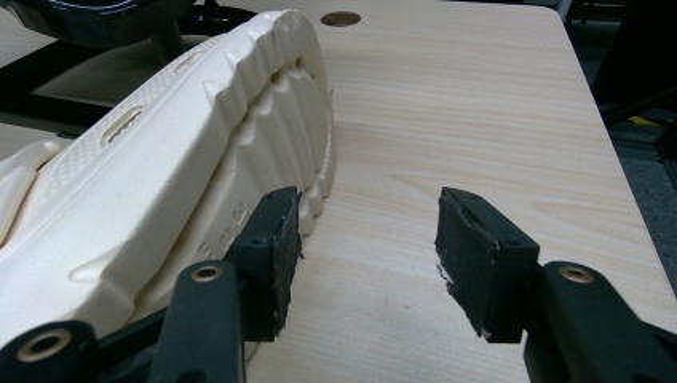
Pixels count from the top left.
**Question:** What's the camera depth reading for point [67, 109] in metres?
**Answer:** 0.280 meters

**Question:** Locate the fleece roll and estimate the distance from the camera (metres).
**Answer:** not in this picture

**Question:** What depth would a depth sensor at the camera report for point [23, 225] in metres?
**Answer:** 0.099 meters

